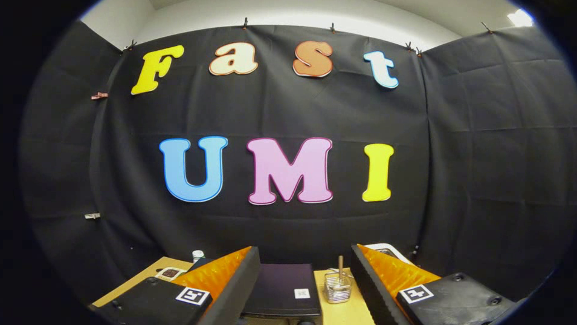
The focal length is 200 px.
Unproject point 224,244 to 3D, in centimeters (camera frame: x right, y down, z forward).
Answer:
(-29.7, 42.0, 79.1)

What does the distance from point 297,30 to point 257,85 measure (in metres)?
0.463

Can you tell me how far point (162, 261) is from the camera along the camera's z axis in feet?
2.459

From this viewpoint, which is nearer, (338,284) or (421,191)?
(338,284)

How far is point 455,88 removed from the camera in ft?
2.316

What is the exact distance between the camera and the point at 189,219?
78.7cm

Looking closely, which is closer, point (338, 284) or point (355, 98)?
point (338, 284)

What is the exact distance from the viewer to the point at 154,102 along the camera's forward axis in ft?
2.612

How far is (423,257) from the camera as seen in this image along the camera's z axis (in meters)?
0.835

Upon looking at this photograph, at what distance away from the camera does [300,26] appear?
0.861 m

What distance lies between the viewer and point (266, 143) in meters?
0.823

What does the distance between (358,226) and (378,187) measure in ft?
0.754

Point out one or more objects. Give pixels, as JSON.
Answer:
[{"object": "toaster oven", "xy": [283, 303]}, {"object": "small clear holder", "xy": [336, 287]}]

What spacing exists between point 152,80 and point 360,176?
1.220 metres

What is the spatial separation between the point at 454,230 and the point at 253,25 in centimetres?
167.6

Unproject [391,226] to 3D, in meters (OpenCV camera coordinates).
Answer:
(0.508, 0.367, 0.850)

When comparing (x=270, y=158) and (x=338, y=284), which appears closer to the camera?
(x=338, y=284)

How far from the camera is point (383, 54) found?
2.925ft
